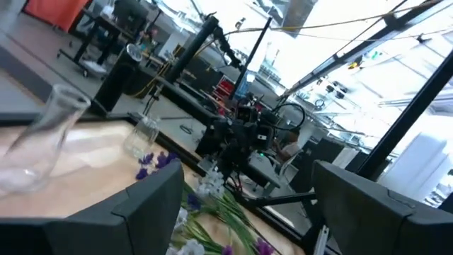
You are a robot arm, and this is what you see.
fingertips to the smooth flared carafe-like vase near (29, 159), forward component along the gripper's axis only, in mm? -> The axial distance from the jaws to the smooth flared carafe-like vase near (29, 159) is 168 millimeters.
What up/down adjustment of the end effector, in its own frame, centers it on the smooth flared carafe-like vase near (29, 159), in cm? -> For the arm to point straight at the smooth flared carafe-like vase near (29, 159), its up/down shift in the gripper frame is 8.2 centimeters down.
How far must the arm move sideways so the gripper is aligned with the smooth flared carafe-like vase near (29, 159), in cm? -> The off-center distance of the smooth flared carafe-like vase near (29, 159) from the gripper centerline is 27.1 centimeters left.
